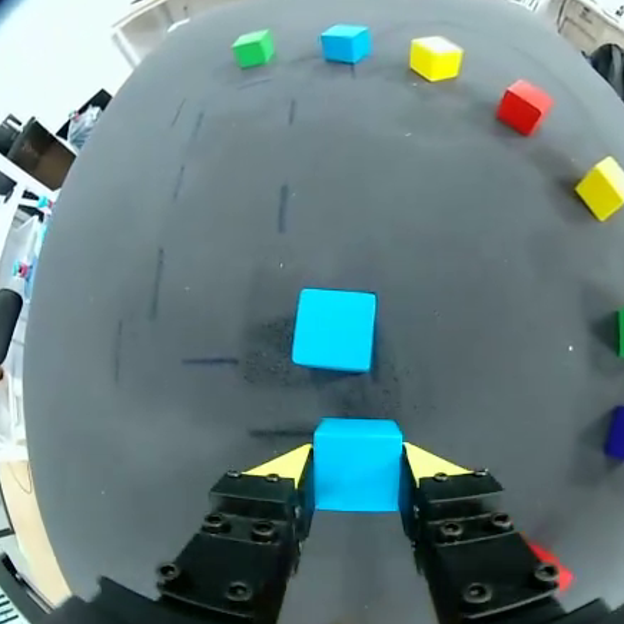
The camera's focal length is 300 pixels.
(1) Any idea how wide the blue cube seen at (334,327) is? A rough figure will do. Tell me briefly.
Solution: The span of the blue cube seen at (334,327) from edge to edge is 3 centimetres.
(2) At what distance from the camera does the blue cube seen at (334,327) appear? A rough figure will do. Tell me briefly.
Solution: From the lens, the blue cube seen at (334,327) is about 12 centimetres away.
